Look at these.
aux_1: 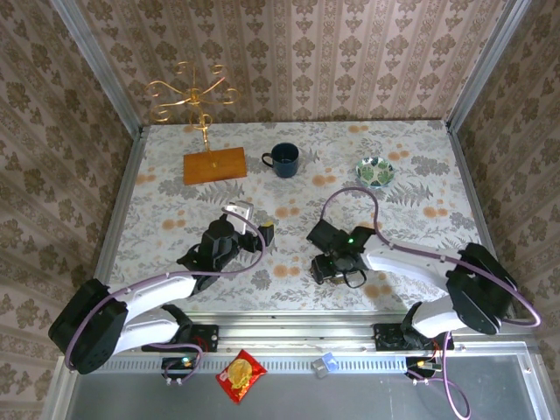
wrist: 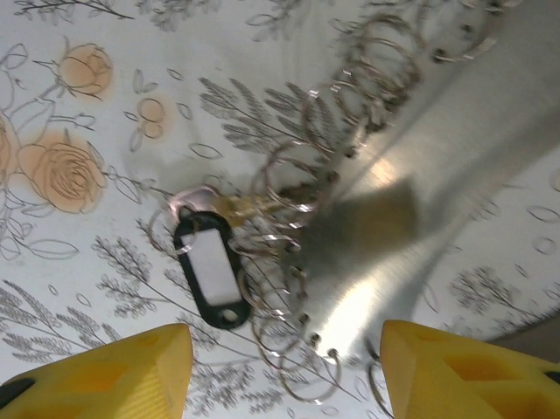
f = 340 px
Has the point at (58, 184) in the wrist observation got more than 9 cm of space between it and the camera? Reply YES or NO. YES
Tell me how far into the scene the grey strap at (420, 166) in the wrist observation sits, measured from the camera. 11.3 cm
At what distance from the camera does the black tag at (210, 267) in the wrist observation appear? 12.6 cm
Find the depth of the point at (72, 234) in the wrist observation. 13.1 cm
